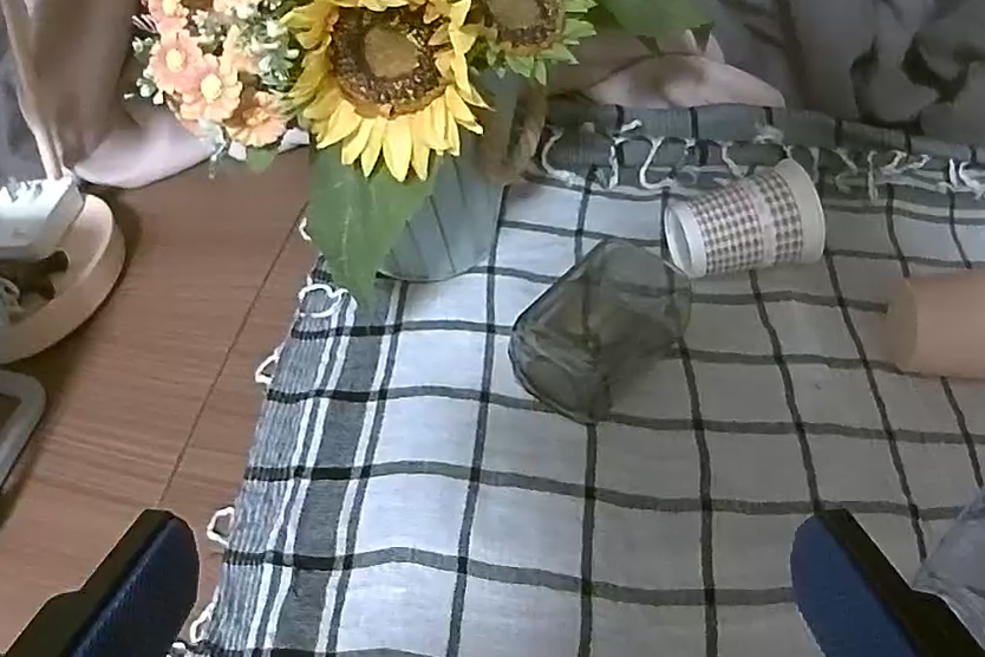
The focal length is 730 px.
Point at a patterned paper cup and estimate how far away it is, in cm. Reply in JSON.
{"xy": [768, 218], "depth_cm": 43.5}
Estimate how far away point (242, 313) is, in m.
0.480
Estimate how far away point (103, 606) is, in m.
0.078
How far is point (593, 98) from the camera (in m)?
0.560
